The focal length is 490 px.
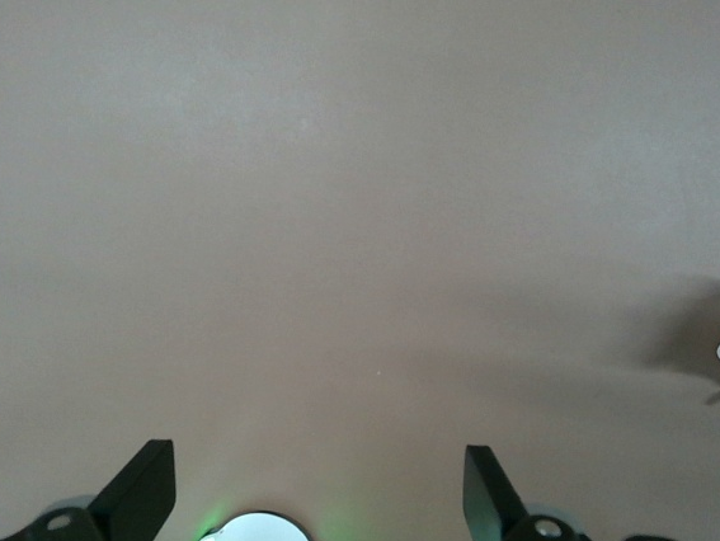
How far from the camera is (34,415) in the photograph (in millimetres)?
669

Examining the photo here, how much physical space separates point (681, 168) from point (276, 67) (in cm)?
47.2

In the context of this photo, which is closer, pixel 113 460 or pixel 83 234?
pixel 83 234

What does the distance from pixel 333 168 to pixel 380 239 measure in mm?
101

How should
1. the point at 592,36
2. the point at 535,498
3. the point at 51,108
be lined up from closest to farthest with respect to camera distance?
the point at 592,36 → the point at 51,108 → the point at 535,498

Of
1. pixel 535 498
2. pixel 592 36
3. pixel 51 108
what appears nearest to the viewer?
pixel 592 36

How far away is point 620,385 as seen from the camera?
60.4 centimetres

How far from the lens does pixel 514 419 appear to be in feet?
2.039

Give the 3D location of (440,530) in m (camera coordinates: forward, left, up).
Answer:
(0.656, -0.109, -0.354)

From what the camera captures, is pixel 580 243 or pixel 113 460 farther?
pixel 113 460

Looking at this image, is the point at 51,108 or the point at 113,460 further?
the point at 113,460

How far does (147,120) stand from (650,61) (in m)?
0.573

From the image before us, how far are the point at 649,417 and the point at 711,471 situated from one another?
4.26 inches

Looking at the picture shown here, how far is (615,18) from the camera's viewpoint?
539mm

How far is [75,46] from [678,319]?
785 millimetres

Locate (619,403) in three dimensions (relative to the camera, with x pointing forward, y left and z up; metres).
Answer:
(0.608, -0.322, -0.165)

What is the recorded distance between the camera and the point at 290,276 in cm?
61.1

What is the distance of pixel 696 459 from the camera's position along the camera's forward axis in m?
0.612

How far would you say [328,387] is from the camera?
0.632 m

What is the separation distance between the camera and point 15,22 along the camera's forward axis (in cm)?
58.0

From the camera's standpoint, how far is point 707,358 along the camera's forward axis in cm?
59.2

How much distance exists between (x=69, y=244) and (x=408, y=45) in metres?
0.484

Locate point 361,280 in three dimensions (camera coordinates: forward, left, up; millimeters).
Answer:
(606, -1, -12)
